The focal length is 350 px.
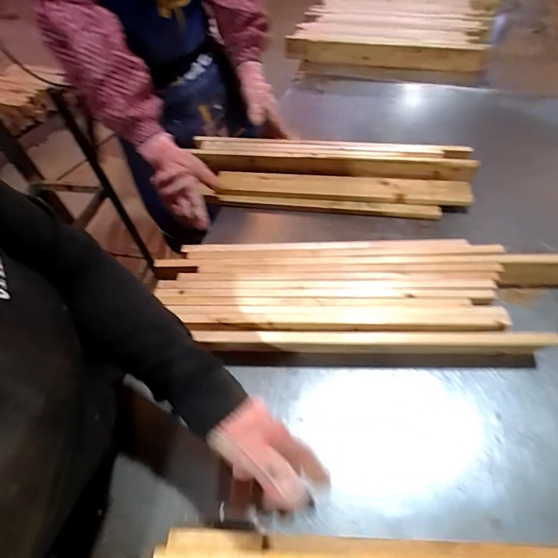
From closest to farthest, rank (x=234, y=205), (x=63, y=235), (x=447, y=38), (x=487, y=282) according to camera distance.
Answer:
(x=63, y=235) → (x=487, y=282) → (x=234, y=205) → (x=447, y=38)

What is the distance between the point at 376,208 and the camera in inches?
26.67

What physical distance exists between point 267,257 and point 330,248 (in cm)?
10.2

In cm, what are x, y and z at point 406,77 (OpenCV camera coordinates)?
(36.7, -58.1, 101.8)

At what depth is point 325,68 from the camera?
3.307ft

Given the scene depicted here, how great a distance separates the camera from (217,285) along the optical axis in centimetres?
53.8

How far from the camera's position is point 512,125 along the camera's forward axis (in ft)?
2.862

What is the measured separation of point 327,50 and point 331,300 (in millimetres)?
884

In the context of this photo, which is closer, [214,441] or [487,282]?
[214,441]

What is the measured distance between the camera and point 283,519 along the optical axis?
404 millimetres

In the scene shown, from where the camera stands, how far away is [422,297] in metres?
0.503

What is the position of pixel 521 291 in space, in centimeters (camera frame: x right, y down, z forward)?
(38.3, 1.9, 55.8)

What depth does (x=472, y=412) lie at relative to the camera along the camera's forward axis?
0.460m

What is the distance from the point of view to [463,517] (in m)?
0.392

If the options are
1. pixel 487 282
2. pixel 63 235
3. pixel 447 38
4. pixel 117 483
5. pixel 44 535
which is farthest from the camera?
pixel 447 38

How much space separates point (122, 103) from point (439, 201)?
0.592m

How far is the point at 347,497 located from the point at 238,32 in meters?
0.870

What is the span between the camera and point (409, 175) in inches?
27.60

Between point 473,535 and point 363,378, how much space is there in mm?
202

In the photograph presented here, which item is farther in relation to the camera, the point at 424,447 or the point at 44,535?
the point at 424,447

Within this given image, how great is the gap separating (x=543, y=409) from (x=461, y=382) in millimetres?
104

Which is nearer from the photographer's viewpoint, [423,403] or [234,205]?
[423,403]

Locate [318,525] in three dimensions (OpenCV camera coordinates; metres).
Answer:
(0.045, 0.279, 0.399)
